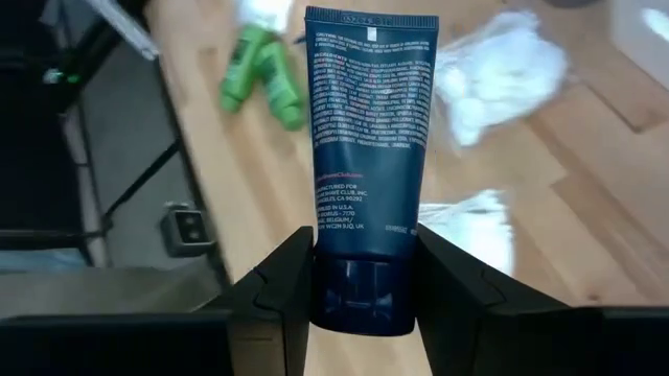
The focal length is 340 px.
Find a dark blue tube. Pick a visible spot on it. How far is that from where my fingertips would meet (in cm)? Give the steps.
Where the fingertips would meet: at (366, 244), depth ≈ 10.9 cm
Dark blue tube: at (365, 124), depth ≈ 9.3 cm
Ahead = object depth - fingertip depth = 9.3 - 10.9 = -1.6 cm
Right of the fingertips ≈ -0.2 cm
Down from the fingertips ≈ -3.5 cm
Distance = √(ahead² + right² + down²) = √((-1.6)² + (-0.2)² + (-3.5)²) = 3.9 cm
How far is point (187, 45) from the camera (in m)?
0.487
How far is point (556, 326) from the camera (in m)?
0.046
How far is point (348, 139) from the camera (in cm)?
9.3
